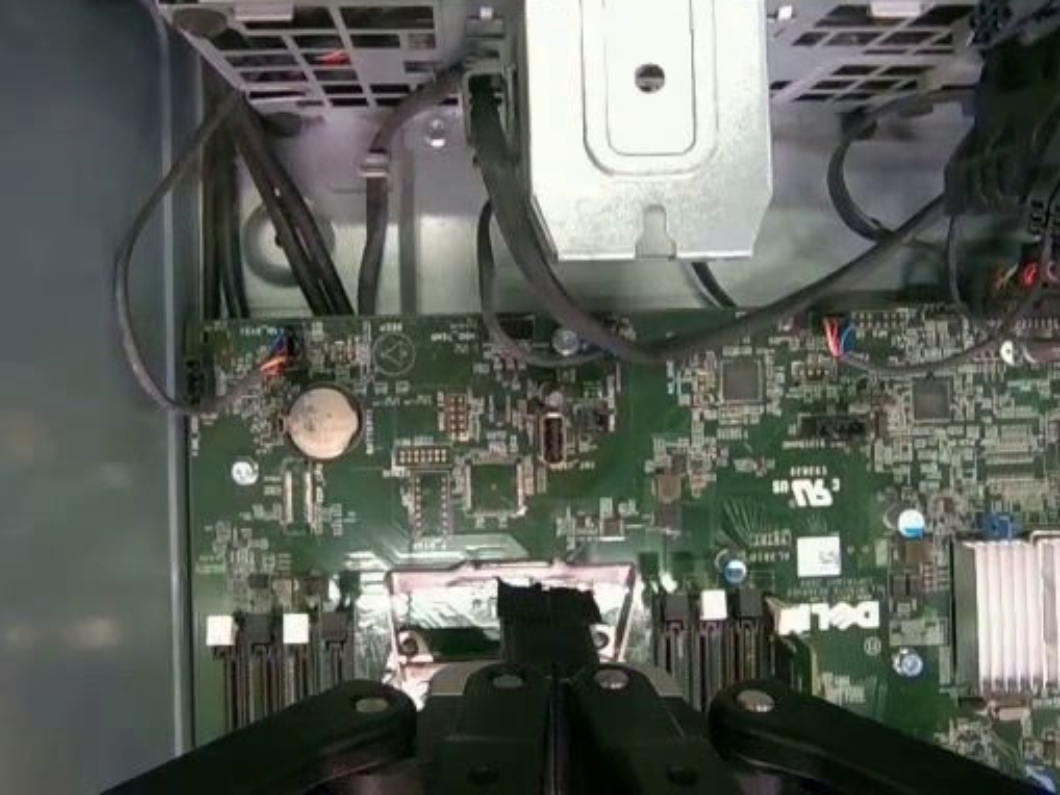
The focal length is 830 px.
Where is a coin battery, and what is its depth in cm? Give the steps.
Position in the image: (323, 419)
Edges: (297, 449), (351, 394)
Apparent size = sqrt((351 - 297)**2 + (449 - 394)**2) = 77 px
Actual size ~ 2.2 cm
Depth = focal length * actual size / apparent size = 830 * 2.2 / 77 = 23.7 cm
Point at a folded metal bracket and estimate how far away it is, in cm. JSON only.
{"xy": [646, 46], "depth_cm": 16.5}
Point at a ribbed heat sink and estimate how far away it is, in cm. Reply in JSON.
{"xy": [1038, 606], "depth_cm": 24.2}
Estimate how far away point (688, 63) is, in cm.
16.5
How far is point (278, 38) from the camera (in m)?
0.189
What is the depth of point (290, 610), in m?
0.241
